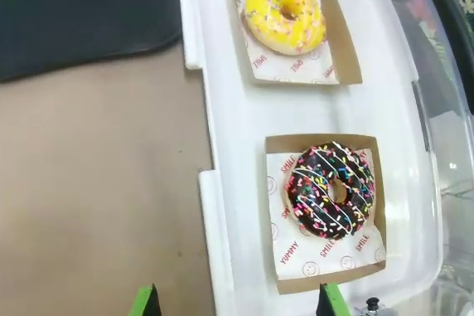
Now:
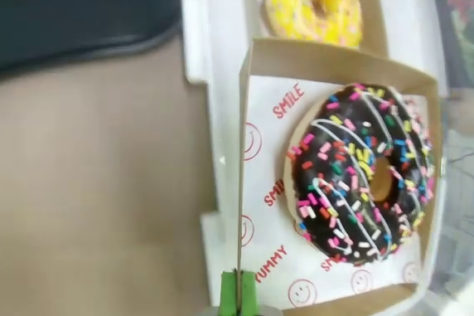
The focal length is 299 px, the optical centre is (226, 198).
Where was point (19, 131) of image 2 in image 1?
[51, 109]
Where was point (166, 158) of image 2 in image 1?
[170, 131]
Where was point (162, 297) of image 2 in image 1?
[165, 263]
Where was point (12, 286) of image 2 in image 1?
[22, 248]
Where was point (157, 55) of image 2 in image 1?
[163, 55]
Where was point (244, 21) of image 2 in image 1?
[230, 29]
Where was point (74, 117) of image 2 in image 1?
[97, 98]
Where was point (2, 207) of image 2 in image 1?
[26, 171]
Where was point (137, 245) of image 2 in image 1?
[142, 207]
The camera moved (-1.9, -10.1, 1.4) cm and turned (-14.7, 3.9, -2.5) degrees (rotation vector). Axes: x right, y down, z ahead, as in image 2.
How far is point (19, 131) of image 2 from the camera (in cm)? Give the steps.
Match in image 1: (51, 109)
Lens distortion: too large to triangulate
Depth by eye ≈ 19.2 cm
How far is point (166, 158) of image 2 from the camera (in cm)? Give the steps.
Match in image 1: (170, 131)
Lens distortion: small
Corrected for the turn = (170, 131) rotated by (14.7, -3.9, 2.5) degrees = (147, 38)
Parallax in y = 38 - 158 = -120 px
Pixels from centre = 38 - 198 = -160 px
Depth = (focal length · move down - pixels from centre · move ahead) / parallax = (299 · (-10.1) - (-160) · 1.4) / (-120) = (-3019.9 - (-224)) / (-120) = -2795.9 / (-120) = 23.3 cm
